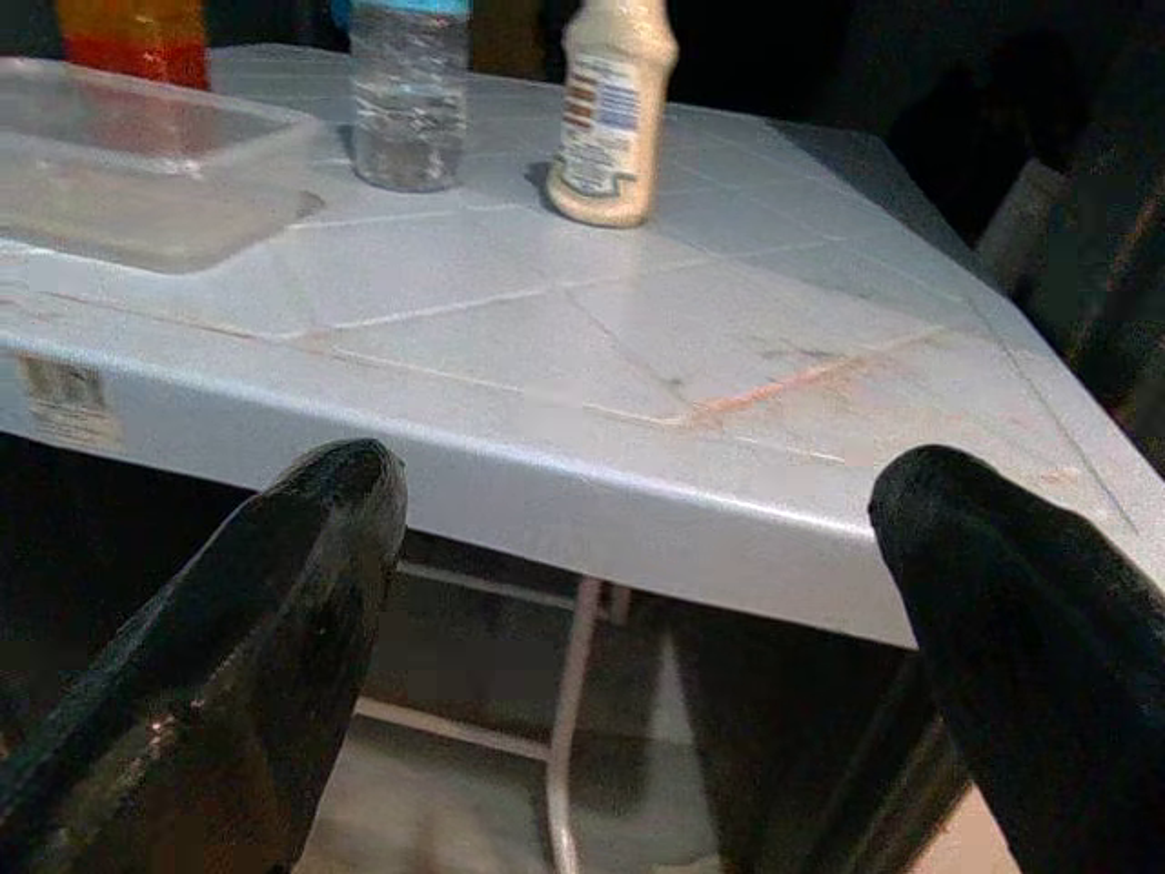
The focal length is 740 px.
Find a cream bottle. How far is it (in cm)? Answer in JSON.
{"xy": [612, 110], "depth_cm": 36.8}
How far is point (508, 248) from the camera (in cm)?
35.7
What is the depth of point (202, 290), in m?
0.282
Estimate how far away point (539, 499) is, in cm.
22.2
